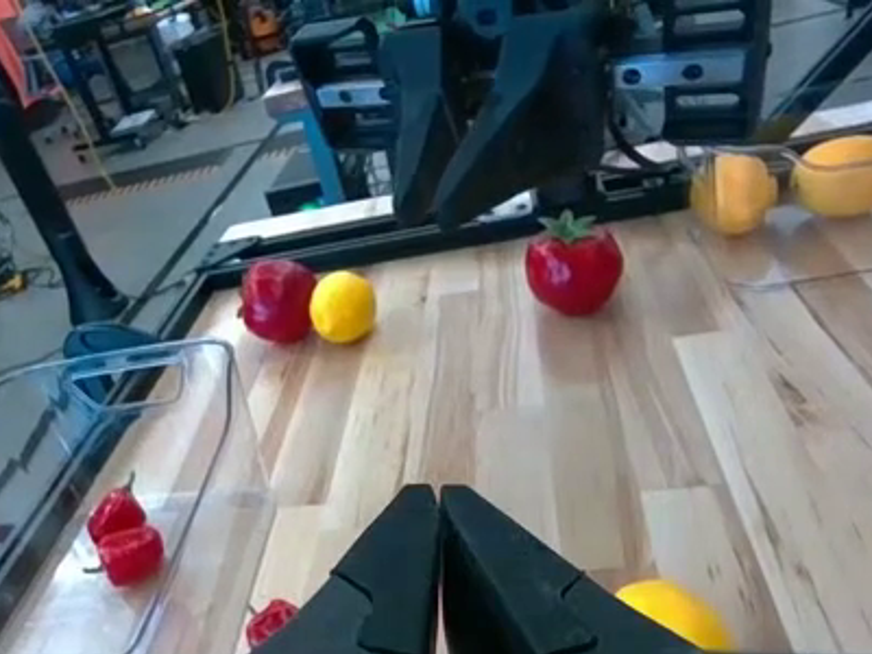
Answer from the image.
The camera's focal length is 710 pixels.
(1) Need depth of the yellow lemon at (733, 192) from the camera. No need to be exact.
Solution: From where the picture was taken, the yellow lemon at (733, 192) is about 514 millimetres away.
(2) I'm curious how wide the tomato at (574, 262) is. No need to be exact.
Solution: Width-wise, the tomato at (574, 262) comes in at 68 millimetres.
